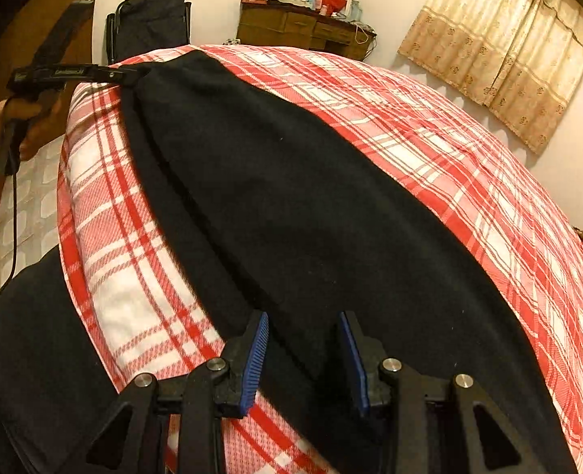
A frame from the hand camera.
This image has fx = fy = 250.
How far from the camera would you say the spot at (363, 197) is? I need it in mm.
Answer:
163
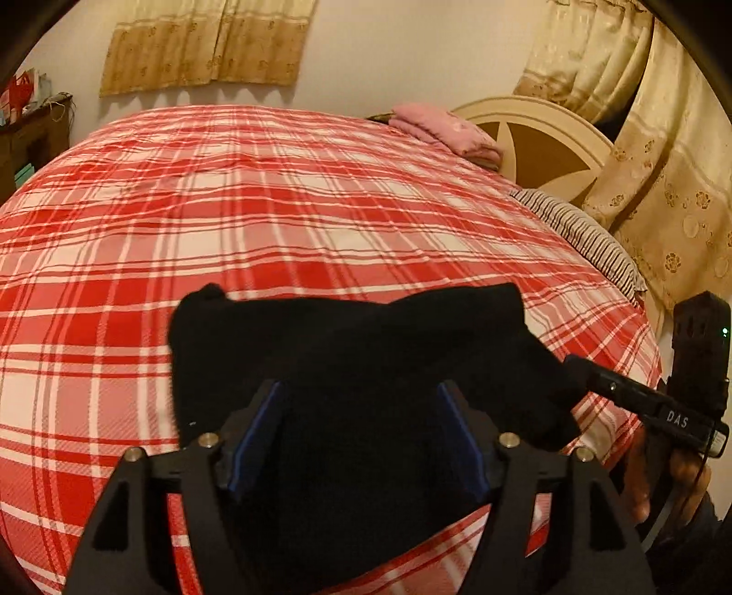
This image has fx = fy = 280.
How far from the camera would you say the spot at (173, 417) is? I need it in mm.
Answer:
134
